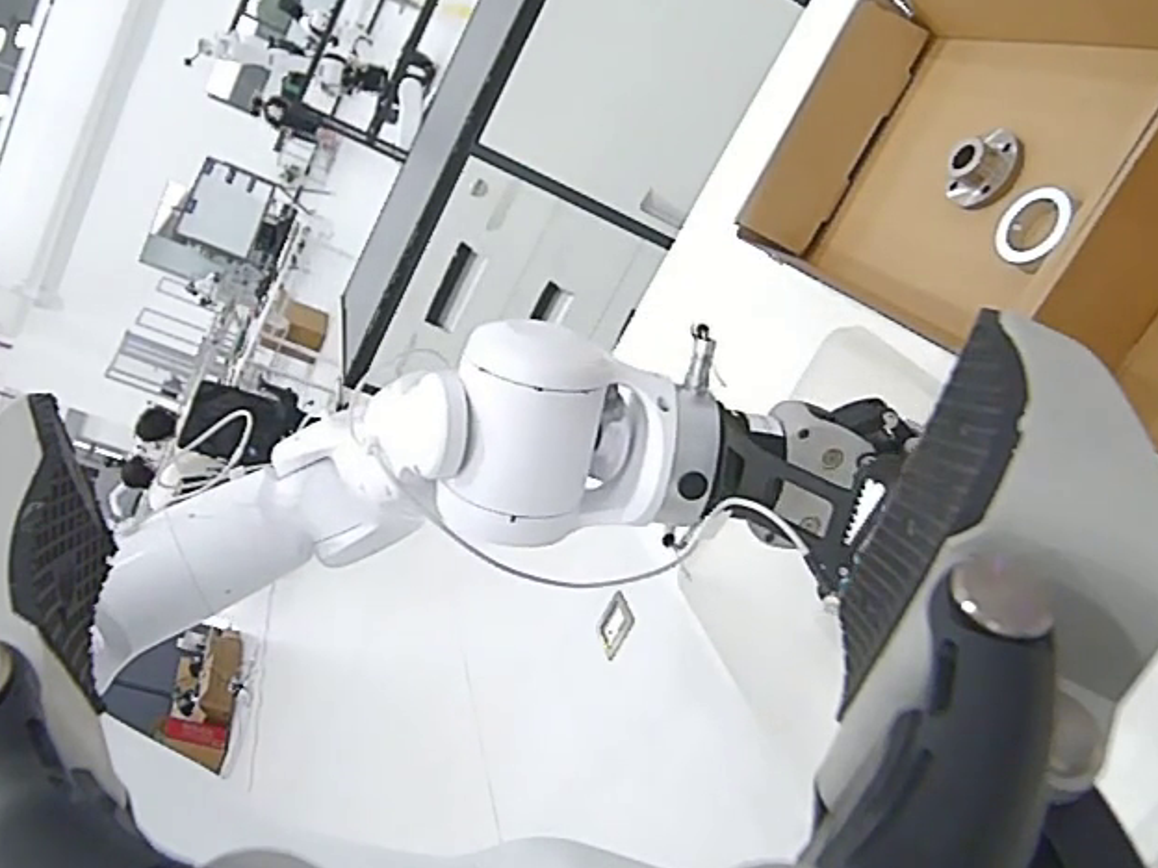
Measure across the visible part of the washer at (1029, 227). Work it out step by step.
Real span ≈ 5.2 cm
Edges: (1001, 256), (1065, 192)
Apparent span = √((1065 − 1001)² + (256 − 192)²) = 91 px
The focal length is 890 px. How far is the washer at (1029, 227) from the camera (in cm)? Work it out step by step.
Depth = focal length × real span / apparent span = 890 × 5.2 / 91 = 50.9 cm
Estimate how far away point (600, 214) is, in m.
1.180
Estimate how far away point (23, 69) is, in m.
5.525
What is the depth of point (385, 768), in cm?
344.8
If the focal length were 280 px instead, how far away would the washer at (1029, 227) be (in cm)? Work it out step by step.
Depth = focal length × real span / apparent span = 280 × 5.2 / 91 = 16.0 cm
